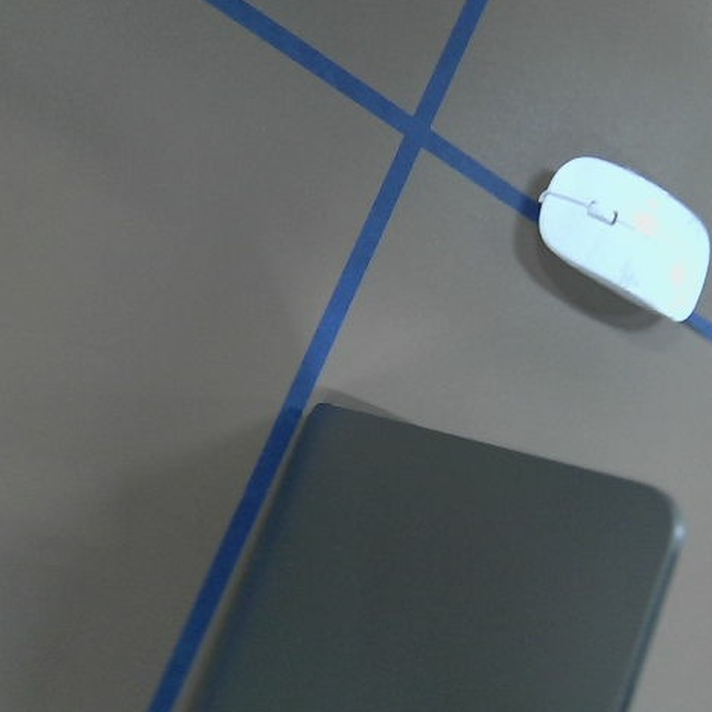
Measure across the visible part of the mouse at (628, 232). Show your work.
Real size ≈ 5.9 cm
Endpoints: (600, 281), (657, 185)
Size in the image = √((657 - 600)² + (281 - 185)²) = 112 px
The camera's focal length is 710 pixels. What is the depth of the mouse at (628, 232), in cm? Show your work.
Depth = focal length × real size / size in the image = 710 × 5.9 / 112 = 37.4 cm
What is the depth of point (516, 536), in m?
0.169
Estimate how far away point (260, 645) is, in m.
0.263
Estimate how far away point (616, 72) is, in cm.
37.6
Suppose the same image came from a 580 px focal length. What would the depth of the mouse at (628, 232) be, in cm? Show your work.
Depth = focal length × real size / size in the image = 580 × 5.9 / 112 = 30.6 cm
